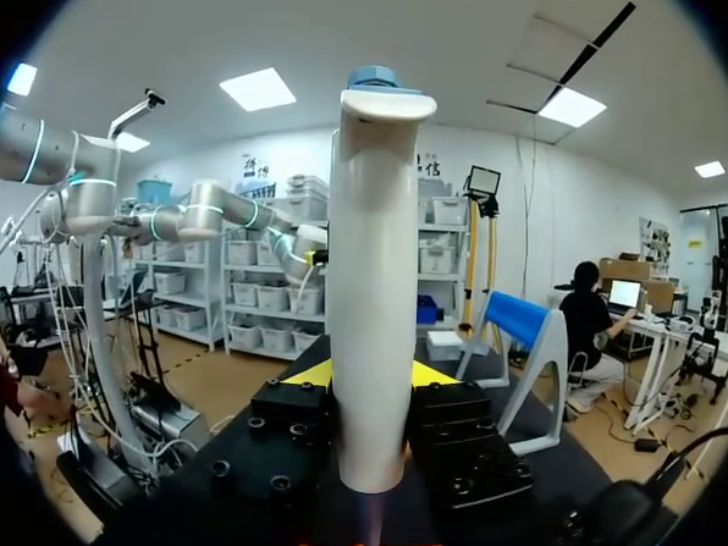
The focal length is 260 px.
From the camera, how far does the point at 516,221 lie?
2.45 m

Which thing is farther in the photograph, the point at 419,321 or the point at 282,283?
the point at 282,283

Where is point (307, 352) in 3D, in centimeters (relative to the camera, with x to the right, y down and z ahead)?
(-19.9, 27.6, 85.5)

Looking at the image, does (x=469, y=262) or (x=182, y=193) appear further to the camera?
(x=182, y=193)

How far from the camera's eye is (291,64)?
1.52 metres

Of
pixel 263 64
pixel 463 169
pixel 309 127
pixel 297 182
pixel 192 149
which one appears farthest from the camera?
pixel 192 149

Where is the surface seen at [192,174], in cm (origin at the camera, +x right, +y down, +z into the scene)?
(-251.3, -141.3, 294.2)

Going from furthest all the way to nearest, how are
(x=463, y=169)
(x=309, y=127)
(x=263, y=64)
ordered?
(x=309, y=127) > (x=463, y=169) > (x=263, y=64)

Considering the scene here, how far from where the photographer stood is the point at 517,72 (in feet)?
4.29

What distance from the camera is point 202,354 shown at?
2.29 m

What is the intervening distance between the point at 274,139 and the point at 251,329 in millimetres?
2237

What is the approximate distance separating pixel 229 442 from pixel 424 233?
2.24 metres

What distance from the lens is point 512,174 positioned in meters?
2.42

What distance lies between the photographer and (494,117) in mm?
2132

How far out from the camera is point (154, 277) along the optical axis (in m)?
2.56

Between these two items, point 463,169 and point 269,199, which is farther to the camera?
point 463,169

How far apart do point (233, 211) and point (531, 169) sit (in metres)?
3.07

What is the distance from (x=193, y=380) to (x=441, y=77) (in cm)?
335.0

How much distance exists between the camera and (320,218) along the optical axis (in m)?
2.46

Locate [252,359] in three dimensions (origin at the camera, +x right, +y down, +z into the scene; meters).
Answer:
(-1.155, 0.896, 2.379)

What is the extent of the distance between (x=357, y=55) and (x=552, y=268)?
9.708 ft

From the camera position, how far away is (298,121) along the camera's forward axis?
255.4cm

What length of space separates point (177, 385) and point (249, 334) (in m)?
0.91
